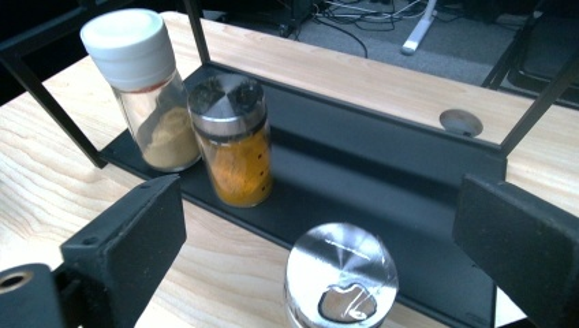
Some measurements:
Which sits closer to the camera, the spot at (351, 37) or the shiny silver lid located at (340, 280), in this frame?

shiny silver lid located at (340, 280)

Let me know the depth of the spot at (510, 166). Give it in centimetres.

30.1

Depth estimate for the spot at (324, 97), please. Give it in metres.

0.359

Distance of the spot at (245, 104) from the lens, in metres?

0.198

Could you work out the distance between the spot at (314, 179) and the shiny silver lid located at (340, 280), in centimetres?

16.0

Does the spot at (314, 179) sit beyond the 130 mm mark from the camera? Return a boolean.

true

